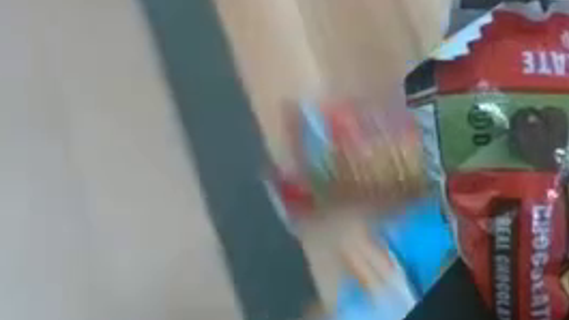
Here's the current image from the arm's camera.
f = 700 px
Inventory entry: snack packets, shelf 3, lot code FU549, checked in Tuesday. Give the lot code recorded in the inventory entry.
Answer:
The lot code is FU549.
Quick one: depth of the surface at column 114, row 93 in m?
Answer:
0.258 m.
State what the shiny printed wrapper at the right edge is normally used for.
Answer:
packaging a snack
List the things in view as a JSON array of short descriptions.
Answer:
["red and green snack wrapper", "blurry multicoloured packet", "bright blue object", "dark grey-green strip", "pale wood-coloured surface"]
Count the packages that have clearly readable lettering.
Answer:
one
